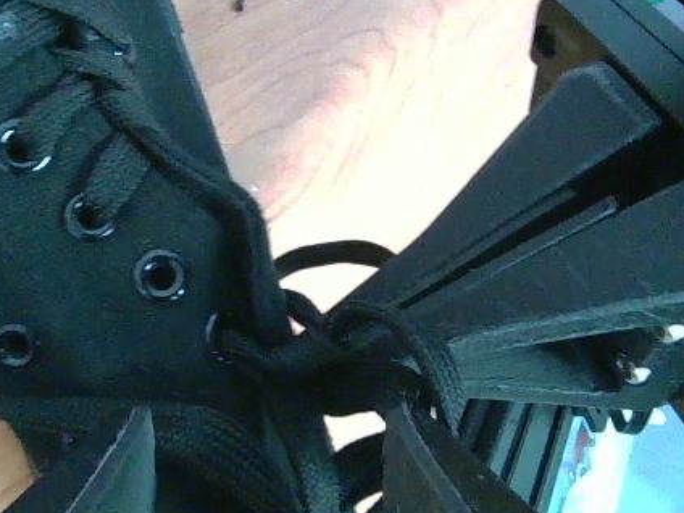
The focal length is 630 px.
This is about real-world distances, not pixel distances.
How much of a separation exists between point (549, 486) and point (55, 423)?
0.299 meters

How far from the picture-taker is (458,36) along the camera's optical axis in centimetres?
34.0

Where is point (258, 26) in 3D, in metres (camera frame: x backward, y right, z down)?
(-0.217, -0.029, -0.081)

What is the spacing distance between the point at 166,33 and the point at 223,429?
80 mm

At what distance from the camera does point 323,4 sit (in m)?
0.249

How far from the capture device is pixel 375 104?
0.268 meters

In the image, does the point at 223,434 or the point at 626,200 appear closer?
the point at 223,434

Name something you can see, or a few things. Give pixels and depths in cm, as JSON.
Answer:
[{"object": "shoe", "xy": [0, 154], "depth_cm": 9.9}, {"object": "loose knot", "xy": [297, 354], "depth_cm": 11.1}]

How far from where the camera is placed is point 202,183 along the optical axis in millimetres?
112

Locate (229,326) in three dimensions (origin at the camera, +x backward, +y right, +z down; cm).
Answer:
(-11.3, -2.0, 1.3)

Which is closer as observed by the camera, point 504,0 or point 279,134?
point 279,134

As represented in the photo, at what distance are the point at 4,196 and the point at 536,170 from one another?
0.093 m

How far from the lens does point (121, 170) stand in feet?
0.355

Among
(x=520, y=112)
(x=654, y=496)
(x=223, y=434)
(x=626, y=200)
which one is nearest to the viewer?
(x=223, y=434)

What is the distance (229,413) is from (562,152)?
0.075m

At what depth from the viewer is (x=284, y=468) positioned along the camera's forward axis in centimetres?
10.9

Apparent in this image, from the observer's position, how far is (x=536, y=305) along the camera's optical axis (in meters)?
0.109

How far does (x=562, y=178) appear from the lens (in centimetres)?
11.5
